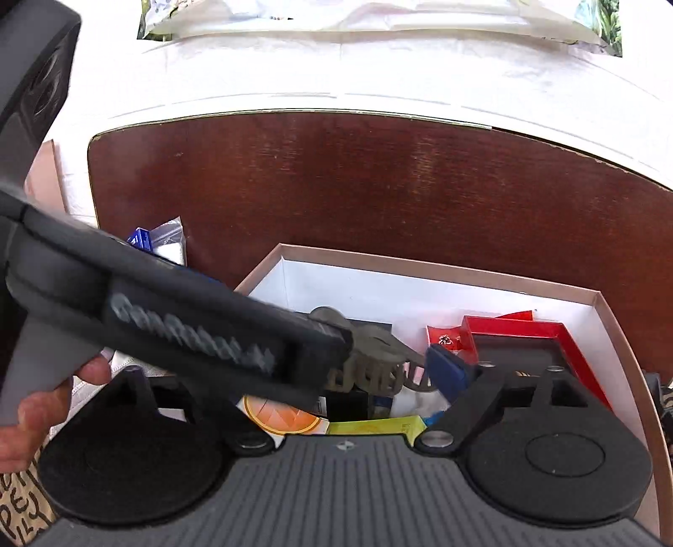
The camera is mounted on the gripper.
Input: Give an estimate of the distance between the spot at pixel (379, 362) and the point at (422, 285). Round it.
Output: 0.10 m
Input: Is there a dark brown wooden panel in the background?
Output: Yes, a dark brown wooden panel stands in the background.
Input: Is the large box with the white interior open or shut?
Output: The large box is open.
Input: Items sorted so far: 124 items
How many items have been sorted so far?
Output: 124 items
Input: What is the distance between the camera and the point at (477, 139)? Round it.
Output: 0.21 m
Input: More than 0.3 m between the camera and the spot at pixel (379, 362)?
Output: No
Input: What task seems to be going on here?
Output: Handling small items at a box
